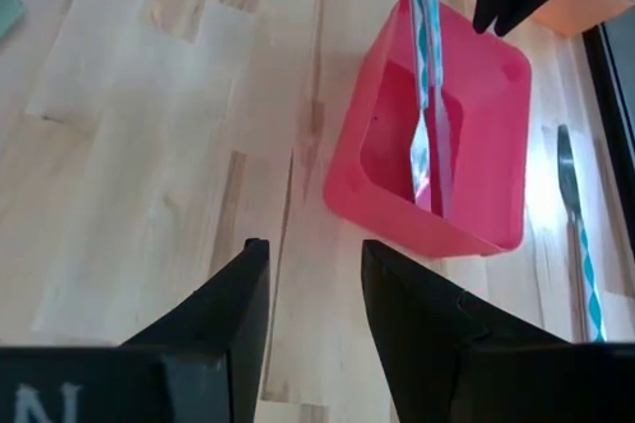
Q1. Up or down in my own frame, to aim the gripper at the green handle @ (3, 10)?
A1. up

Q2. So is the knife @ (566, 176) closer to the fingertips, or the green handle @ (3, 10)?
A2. the green handle

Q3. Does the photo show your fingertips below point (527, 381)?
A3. no

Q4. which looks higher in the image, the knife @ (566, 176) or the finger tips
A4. the knife @ (566, 176)

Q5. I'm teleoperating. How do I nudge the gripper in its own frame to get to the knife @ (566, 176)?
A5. right: 26.7 cm, down: 7.4 cm, forward: 29.0 cm

